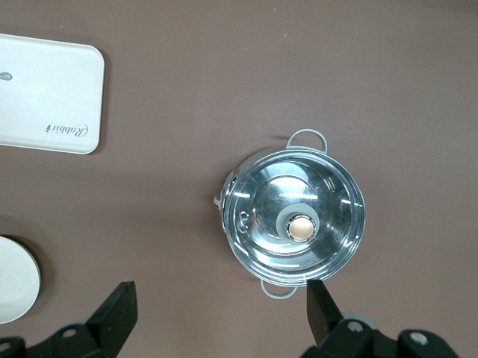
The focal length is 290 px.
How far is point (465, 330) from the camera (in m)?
0.67
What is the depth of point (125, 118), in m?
0.61
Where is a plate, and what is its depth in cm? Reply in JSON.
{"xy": [19, 268], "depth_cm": 62.8}
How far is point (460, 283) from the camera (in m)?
0.66
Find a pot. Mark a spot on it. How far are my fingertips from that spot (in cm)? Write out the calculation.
Where the fingertips would meet: at (221, 285), depth ≈ 16.4 cm
Pot: at (291, 206), depth ≈ 47.0 cm
Forward = object depth − fingertip depth = 47.0 − 16.4 = 30.6 cm
Right of the fingertips ≈ 9.3 cm
Down from the fingertips ≈ -1.6 cm
Straight-line distance = √(forward² + right² + down²) = √(30.6² + 9.3² + (-1.6)²) = 32.0 cm
